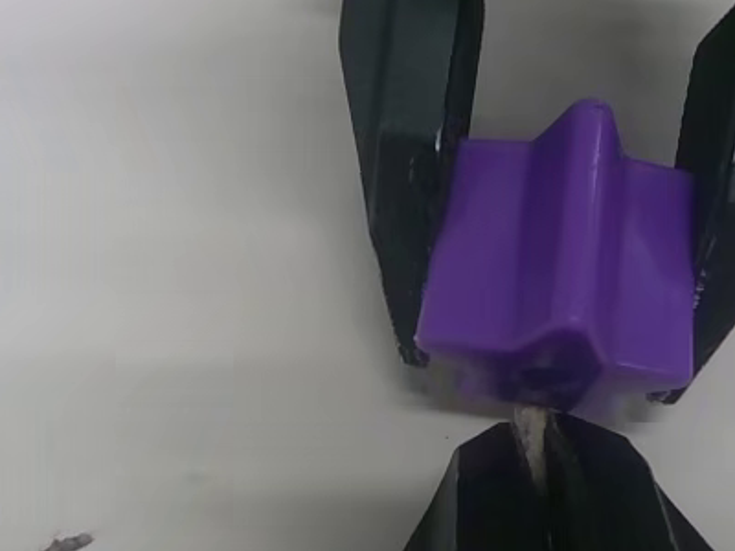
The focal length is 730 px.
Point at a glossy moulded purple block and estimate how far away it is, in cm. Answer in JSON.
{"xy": [555, 276], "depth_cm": 7.8}
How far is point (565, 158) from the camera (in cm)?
8.3
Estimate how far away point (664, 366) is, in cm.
8.1
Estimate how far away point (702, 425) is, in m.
0.107
